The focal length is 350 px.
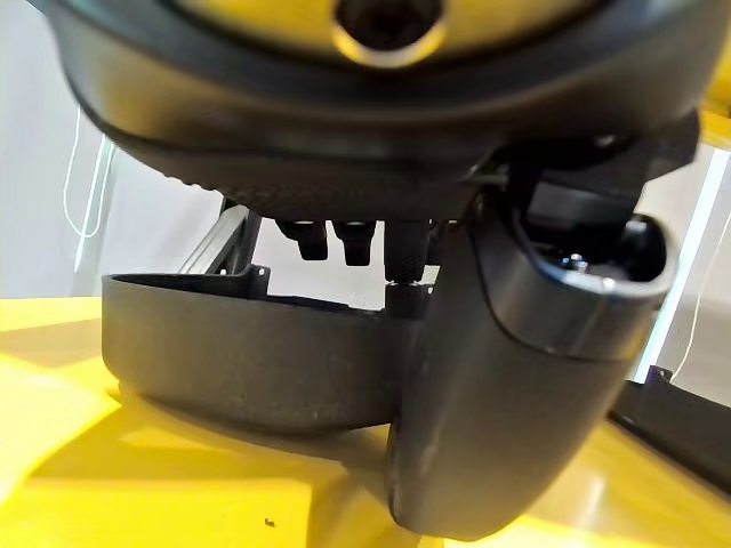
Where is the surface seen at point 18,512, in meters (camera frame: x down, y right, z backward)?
(0.048, -0.078, -0.072)

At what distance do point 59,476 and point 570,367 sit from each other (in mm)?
120

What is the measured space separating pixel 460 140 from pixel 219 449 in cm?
11.2

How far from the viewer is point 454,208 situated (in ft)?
0.252

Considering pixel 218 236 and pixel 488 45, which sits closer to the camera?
pixel 488 45

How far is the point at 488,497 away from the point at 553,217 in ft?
0.207

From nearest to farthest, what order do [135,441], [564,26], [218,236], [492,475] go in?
[564,26] < [492,475] < [135,441] < [218,236]

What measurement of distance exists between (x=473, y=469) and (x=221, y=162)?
81 mm

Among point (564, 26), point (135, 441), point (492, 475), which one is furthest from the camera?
point (135, 441)

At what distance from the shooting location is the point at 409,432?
82mm

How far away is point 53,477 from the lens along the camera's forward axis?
3.30 inches

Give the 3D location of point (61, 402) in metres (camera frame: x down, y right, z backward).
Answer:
(0.037, -0.104, -0.112)

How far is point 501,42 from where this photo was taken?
45 mm

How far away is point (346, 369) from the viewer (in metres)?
0.097

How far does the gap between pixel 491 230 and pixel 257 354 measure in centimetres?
7.2

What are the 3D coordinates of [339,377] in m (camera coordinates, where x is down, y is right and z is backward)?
(0.025, -0.012, -0.098)

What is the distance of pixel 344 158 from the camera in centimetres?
6.0

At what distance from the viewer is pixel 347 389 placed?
9.9 cm

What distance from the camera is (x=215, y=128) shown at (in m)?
0.056

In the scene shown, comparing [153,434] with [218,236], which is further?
[218,236]

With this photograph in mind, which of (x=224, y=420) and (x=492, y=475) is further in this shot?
(x=224, y=420)

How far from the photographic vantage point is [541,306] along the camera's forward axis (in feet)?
0.185

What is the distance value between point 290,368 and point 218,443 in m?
0.040
